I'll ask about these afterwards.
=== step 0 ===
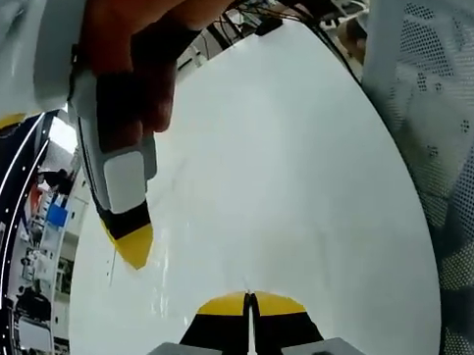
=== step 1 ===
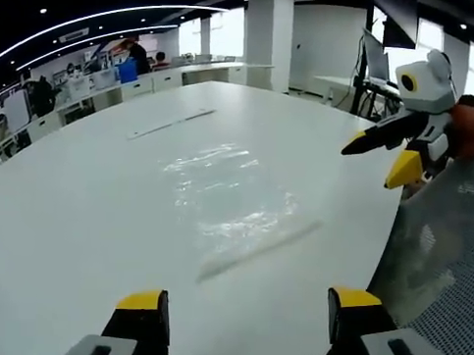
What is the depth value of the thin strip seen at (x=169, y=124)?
56.4 centimetres

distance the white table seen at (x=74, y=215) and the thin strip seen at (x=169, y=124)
37.5 centimetres

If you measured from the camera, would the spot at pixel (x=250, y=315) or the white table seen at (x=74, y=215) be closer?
The spot at pixel (x=250, y=315)

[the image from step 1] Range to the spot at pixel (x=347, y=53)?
331.4 centimetres

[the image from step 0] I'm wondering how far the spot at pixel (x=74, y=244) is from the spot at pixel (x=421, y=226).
299.9 centimetres

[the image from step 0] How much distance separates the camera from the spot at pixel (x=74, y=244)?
193.6 centimetres

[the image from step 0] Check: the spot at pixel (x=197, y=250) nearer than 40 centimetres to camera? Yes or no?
Yes

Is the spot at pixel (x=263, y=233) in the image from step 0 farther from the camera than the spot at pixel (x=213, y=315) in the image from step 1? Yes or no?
Yes

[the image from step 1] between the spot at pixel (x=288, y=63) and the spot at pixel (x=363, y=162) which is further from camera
The spot at pixel (x=288, y=63)

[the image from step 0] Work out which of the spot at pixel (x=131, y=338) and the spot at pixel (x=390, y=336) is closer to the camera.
The spot at pixel (x=390, y=336)

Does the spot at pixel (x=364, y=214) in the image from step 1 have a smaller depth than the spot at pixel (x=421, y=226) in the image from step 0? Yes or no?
No

